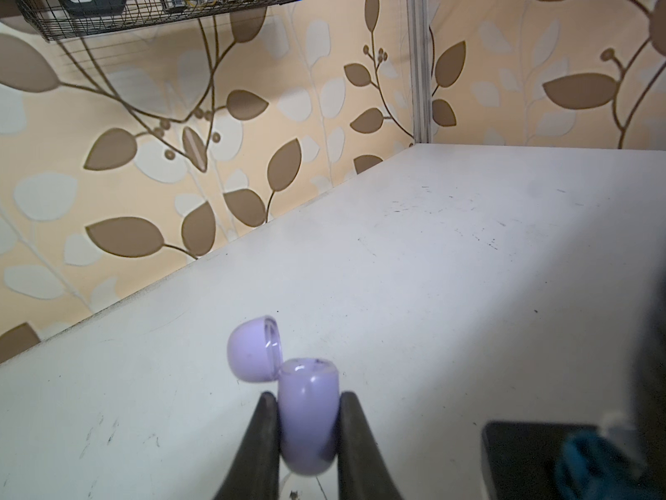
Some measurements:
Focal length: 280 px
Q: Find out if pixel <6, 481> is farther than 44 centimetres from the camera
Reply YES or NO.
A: NO
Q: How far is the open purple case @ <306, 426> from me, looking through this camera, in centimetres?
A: 8.0 centimetres
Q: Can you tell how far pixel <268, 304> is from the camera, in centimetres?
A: 36.4 centimetres
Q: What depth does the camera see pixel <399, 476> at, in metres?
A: 0.190 metres
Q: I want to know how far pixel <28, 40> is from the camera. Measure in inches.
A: 13.3 inches
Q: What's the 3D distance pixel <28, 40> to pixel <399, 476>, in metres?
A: 0.621 metres
